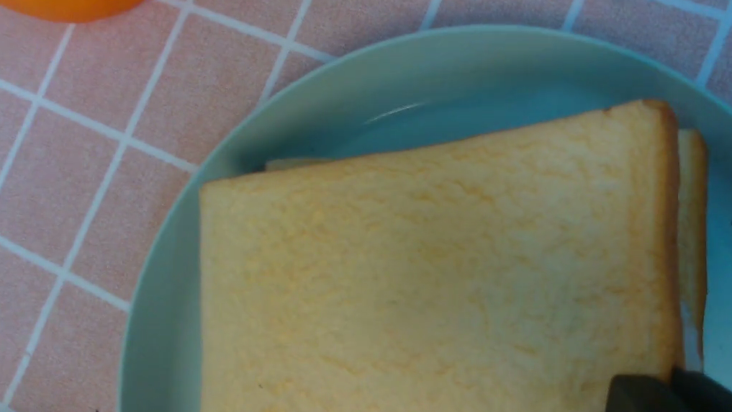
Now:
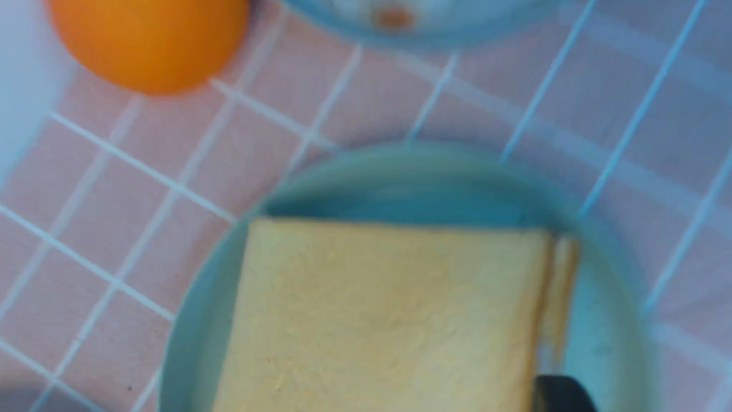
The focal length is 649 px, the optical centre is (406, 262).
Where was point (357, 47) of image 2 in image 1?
out of view
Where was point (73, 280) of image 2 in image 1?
[13, 278]
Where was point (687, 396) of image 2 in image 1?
out of view
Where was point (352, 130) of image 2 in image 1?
[345, 26]
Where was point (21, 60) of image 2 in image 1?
out of view
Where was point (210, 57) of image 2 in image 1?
out of view
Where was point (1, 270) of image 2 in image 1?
out of view
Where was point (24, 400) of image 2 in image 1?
out of view
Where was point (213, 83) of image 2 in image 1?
out of view
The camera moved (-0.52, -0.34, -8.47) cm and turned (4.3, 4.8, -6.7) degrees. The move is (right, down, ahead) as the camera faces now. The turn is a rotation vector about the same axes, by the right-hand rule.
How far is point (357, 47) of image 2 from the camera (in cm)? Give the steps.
Same point in image 1: out of view, so can't triangulate
Estimated depth ≈ 31.6 cm
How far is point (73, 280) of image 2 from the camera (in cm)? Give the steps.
Same point in image 1: (13, 278)
Lens distortion: small
With the camera's turn undone = (13, 278) rotated by (-4.3, -4.8, 6.7) degrees = (-68, 277)
Parallax in x = -68 − 73 = -141 px
Pixels from centre = -68 − 406 = -474 px
Depth = (focal length × move right − pixels from centre × move ahead) / parallax = (649 × (-0.52) − (-474) × (-8.47)) / (-141) = (-337.48 − 4014.78) / (-141) = -4352.26 / (-141) = 30.9 cm
